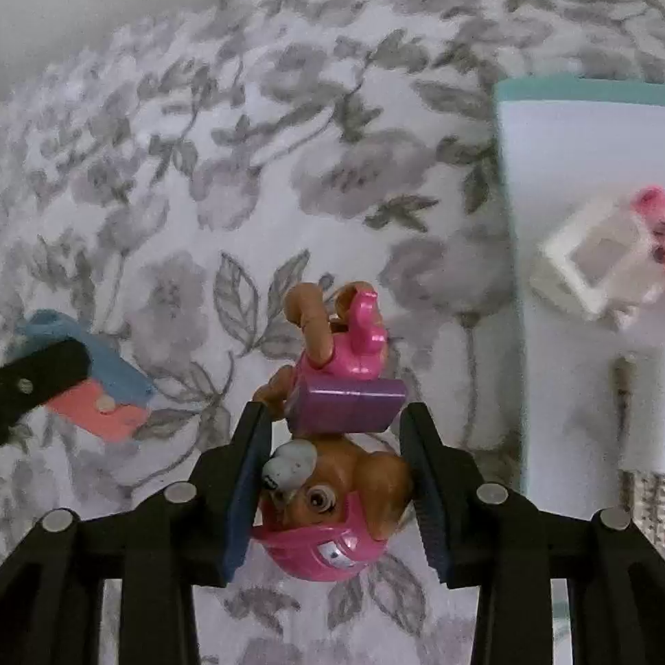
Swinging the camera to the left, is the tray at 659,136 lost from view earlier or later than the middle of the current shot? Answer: earlier
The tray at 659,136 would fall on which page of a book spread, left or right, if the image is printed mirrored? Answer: left
